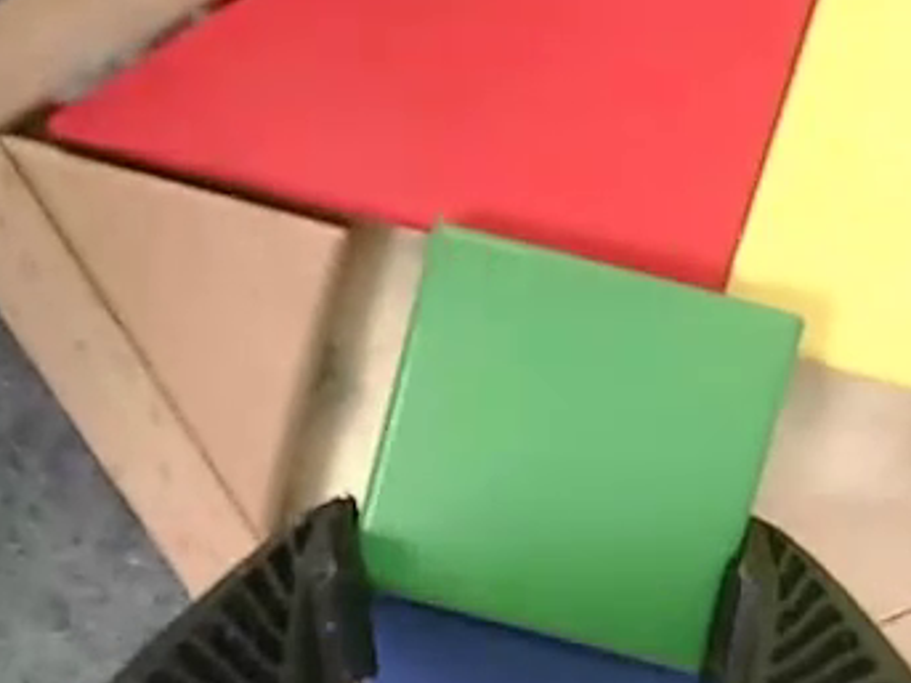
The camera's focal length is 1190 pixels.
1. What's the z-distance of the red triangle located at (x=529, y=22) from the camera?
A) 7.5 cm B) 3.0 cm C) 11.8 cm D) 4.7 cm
C)
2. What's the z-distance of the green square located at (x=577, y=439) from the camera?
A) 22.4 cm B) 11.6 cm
B)
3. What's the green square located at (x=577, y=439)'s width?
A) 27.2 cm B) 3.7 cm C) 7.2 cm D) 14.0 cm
B)
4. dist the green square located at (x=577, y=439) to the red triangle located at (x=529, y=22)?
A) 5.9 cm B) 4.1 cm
B)
